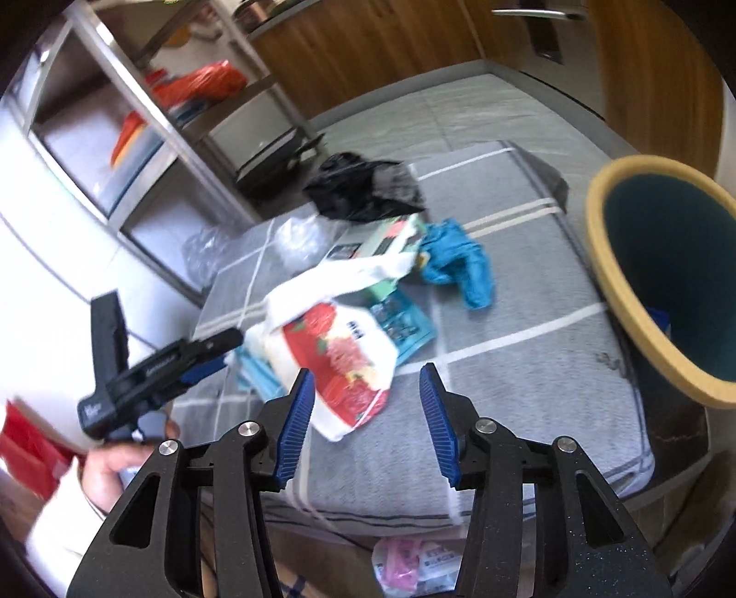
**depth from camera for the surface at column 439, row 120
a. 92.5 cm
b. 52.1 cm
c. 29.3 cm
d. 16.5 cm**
a

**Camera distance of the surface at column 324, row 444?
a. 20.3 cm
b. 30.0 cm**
a

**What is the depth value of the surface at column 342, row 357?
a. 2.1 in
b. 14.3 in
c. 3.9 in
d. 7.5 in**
d

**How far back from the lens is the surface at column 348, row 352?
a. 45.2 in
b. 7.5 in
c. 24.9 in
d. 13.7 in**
b

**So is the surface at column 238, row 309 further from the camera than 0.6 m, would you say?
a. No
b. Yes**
a

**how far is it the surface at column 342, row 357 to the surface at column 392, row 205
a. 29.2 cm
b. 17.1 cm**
b

